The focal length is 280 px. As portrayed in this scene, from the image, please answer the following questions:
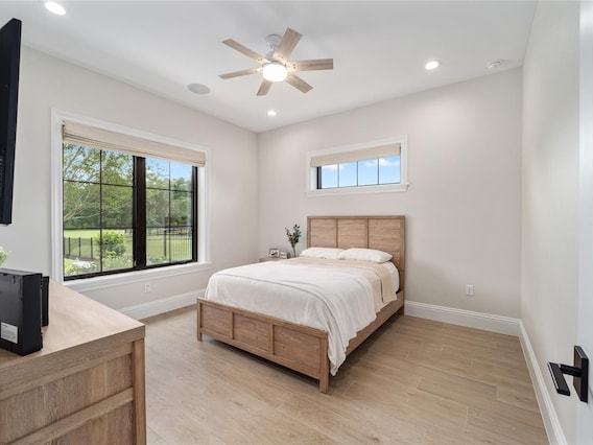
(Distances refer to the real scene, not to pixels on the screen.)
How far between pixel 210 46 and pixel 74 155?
1.94m

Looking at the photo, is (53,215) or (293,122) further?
(293,122)

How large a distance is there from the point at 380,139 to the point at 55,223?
3.94 m

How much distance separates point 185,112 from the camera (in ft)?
13.3

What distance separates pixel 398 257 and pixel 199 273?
2882 mm

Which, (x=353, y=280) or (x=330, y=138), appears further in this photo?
(x=330, y=138)

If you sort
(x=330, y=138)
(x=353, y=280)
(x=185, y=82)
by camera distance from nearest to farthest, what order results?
1. (x=353, y=280)
2. (x=185, y=82)
3. (x=330, y=138)

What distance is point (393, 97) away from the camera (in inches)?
150

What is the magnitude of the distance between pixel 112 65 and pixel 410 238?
3.99m

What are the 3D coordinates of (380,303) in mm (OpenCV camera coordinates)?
(864, 826, 2899)

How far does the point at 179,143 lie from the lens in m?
3.96

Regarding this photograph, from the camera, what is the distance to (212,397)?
6.79ft

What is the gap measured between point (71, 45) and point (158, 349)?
9.80ft

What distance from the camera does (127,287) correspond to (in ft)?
11.5

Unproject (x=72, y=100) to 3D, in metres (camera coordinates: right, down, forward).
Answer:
(-2.34, -1.27, 2.99)

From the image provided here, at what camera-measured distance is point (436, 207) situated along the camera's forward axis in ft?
11.6

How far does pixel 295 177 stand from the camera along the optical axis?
15.8 ft

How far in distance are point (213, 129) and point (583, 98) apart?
442 cm

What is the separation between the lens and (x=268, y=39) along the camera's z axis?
8.36 ft

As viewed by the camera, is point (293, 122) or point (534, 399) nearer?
point (534, 399)

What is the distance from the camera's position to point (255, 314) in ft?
8.26

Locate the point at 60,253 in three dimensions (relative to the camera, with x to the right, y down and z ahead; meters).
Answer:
(-2.42, 0.31, 2.94)

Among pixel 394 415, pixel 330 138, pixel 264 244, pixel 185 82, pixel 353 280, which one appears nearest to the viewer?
pixel 394 415
